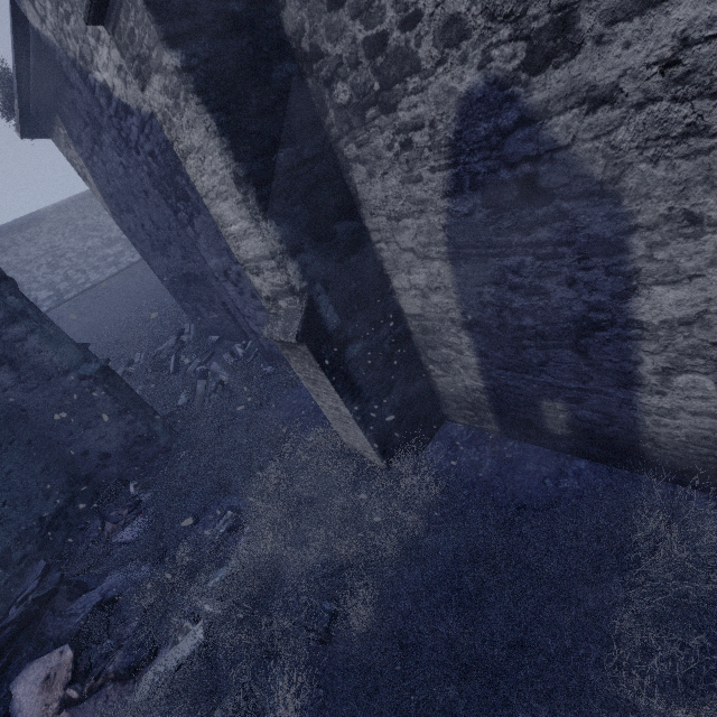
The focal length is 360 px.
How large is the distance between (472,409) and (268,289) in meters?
2.67

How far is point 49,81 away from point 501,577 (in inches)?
455

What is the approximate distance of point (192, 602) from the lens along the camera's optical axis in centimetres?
392

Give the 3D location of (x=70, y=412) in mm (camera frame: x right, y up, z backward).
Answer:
(-4605, -867, -5723)

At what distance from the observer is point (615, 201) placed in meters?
2.05

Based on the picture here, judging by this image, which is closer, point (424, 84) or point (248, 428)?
point (424, 84)

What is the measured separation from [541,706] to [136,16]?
4.76 m

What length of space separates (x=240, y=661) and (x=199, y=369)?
633 centimetres

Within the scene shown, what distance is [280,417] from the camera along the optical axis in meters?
5.98

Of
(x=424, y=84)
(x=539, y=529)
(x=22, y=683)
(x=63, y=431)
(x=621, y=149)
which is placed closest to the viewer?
(x=621, y=149)

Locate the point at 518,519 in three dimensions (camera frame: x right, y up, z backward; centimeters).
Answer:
(136, -137, -306)

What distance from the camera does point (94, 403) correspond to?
5.79 metres

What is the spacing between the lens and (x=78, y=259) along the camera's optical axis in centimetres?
2661

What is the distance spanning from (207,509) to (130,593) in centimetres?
123

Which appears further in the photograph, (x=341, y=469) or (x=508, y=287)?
(x=341, y=469)

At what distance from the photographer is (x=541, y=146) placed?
2.11m

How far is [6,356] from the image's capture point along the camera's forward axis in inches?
202

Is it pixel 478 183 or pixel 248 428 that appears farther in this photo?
pixel 248 428

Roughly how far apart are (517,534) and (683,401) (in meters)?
1.58

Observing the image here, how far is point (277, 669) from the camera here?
2822 mm

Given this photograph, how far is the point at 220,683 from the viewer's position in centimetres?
295

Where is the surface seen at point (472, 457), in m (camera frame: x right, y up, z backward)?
(1.31, -1.14, -4.13)

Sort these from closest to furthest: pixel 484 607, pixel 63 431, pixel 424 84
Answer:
1. pixel 424 84
2. pixel 484 607
3. pixel 63 431
